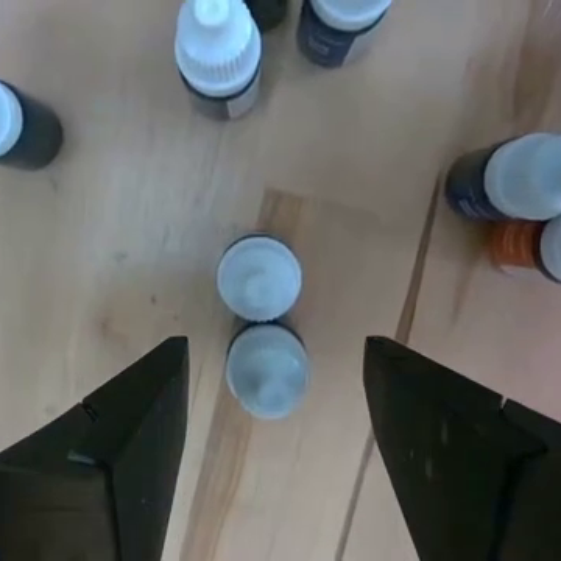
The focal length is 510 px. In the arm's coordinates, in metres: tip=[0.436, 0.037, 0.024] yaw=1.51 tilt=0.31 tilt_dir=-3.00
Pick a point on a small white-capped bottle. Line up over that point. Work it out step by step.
Small white-capped bottle: pixel (267, 366)
Spot straight below the gripper: (287, 366)
Offset right in the picture ≈ -0.004 m
Offset up in the picture ≈ 0.002 m
Picture right, in the arm's axes = (cos(yaw), sin(yaw)) = (cos(1.51), sin(1.51)) = (0.061, 0.998)
Picture up, in the arm's axes = (-sin(yaw), cos(yaw)) = (-0.998, 0.061)
Move = offset right × picture right + offset up × picture up = -0.004 × (0.061, 0.998) + 0.002 × (-0.998, 0.061) = (-0.002, -0.004) m
Goal = tip + move = (0.436, 0.037) + (-0.002, -0.004) = (0.434, 0.033) m
Distance to move = √((-0.002)² + (-0.004)²) = 0.004 m
Lined up before moving (within 0.02 m)? 0.004 < 0.02, so yes
